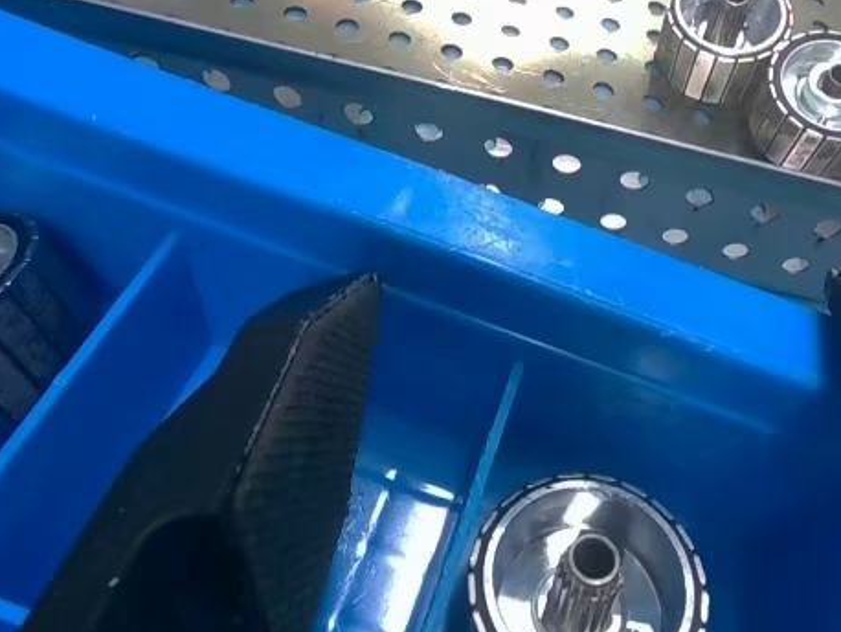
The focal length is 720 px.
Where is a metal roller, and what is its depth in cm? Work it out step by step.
Location: (729, 17)
Endpoints: (670, 7), (770, 57)
Apparent size = sqrt((770 - 670)^2 + (57 - 7)^2) = 112 px
Physical size ≈ 3.4 cm
Depth = focal length * physical size / apparent size = 720 * 3.4 / 112 = 21.9 cm
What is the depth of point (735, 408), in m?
0.106
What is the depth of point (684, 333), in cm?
9.8
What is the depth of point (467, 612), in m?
0.113
